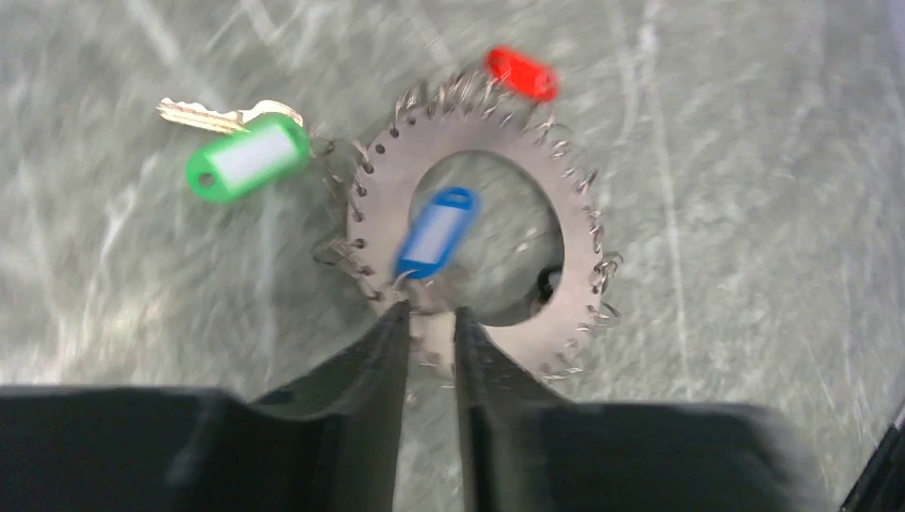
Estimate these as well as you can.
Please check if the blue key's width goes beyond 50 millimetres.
No
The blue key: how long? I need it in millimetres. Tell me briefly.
I'd guess 50 millimetres.
